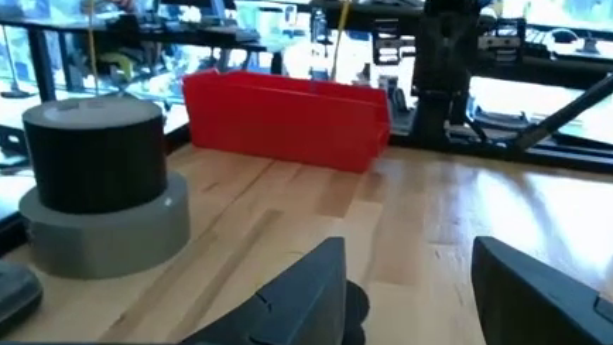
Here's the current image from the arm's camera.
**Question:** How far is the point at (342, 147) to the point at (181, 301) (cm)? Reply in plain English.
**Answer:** My estimate is 33.4 cm.

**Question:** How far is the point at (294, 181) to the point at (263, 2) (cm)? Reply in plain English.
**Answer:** My estimate is 223.5 cm.

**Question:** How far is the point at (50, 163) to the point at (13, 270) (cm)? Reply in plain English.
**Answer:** My estimate is 8.5 cm.

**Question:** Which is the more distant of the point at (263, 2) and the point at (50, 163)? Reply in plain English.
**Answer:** The point at (263, 2) is farther.

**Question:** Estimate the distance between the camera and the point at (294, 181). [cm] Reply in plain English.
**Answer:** Approximately 60.8 cm.

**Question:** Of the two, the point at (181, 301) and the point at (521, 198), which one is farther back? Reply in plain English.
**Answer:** The point at (521, 198) lies farther out.

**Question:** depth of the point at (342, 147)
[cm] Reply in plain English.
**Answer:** About 63.9 cm from the camera.

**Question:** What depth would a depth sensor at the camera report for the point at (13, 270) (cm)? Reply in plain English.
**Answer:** It's 35.8 cm away.

